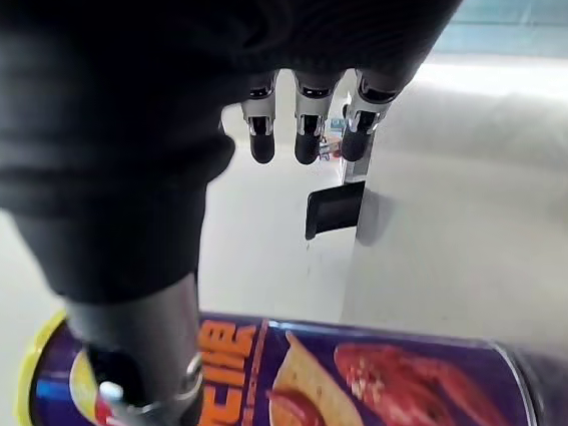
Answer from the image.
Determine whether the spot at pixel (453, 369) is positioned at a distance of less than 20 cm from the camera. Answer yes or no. Yes.
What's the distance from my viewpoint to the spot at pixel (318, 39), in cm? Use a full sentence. The spot at pixel (318, 39) has a depth from the camera of 6.2 cm.
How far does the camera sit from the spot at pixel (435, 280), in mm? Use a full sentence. Relative to the camera, the spot at pixel (435, 280) sits at a depth of 241 mm.
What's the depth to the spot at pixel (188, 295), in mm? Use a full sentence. Along the camera's viewing axis, the spot at pixel (188, 295) is 70 mm out.
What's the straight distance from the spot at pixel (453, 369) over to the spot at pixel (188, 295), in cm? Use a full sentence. The straight-line distance between the spot at pixel (453, 369) and the spot at pixel (188, 295) is 10.7 cm.
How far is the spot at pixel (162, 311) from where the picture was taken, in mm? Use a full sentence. Seen from the camera, the spot at pixel (162, 311) lies at a depth of 66 mm.
